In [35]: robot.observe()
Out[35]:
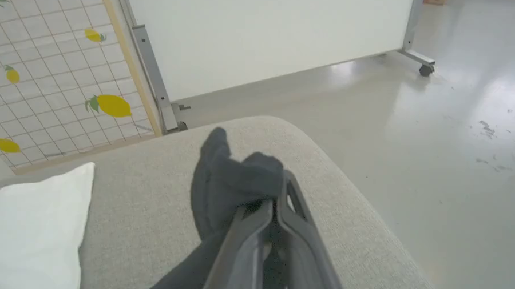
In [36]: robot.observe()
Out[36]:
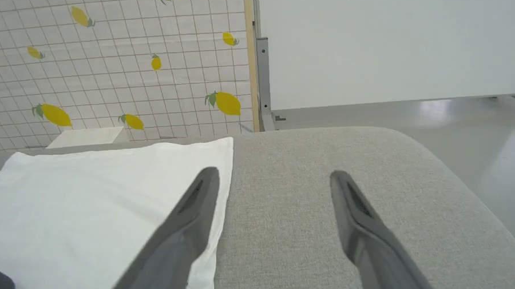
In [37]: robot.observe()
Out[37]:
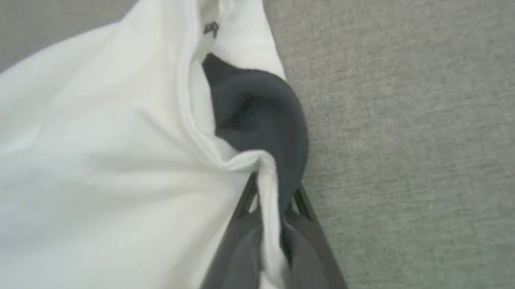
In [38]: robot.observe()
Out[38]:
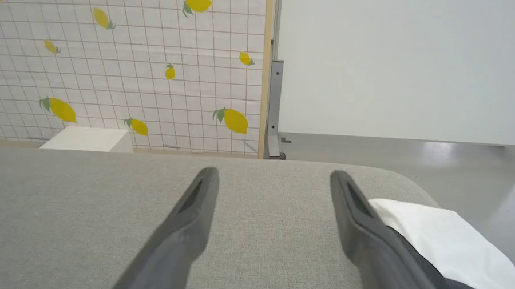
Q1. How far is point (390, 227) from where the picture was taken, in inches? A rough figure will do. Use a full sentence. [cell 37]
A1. The depth of point (390, 227) is 4 inches.

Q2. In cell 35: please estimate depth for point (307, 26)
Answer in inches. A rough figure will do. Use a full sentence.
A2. Point (307, 26) has a depth from the camera of 44 inches.

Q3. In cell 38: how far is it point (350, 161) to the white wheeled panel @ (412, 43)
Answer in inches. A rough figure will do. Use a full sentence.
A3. In the real scene, point (350, 161) and the white wheeled panel @ (412, 43) are separated by 19 inches, point to point.

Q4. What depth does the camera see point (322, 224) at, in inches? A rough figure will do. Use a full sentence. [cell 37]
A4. From the lens, point (322, 224) is about 4 inches away.

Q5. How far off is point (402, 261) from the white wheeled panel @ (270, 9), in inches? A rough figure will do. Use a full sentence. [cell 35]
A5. As the crow flies, the white wheeled panel @ (270, 9) to point (402, 261) is 38 inches.

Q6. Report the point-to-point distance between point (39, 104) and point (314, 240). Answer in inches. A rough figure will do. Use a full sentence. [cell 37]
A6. The estimated distance from point (314, 240) to point (39, 104) is 6 inches.

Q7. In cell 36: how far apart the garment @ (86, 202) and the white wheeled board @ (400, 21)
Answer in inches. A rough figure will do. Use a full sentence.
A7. The estimated distance from the white wheeled board @ (400, 21) to the garment @ (86, 202) is 44 inches.

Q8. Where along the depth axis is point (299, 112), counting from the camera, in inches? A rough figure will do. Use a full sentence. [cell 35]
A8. By my estimate, point (299, 112) is 45 inches from the camera.

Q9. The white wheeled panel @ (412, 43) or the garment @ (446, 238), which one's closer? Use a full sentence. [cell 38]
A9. Comparing how far the garment @ (446, 238) and the white wheeled panel @ (412, 43) are from the camera, the nearer is the garment.

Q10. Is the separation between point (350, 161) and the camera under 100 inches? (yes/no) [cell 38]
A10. yes

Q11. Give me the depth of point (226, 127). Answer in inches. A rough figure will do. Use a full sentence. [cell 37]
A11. Point (226, 127) is at a depth of 4 inches.

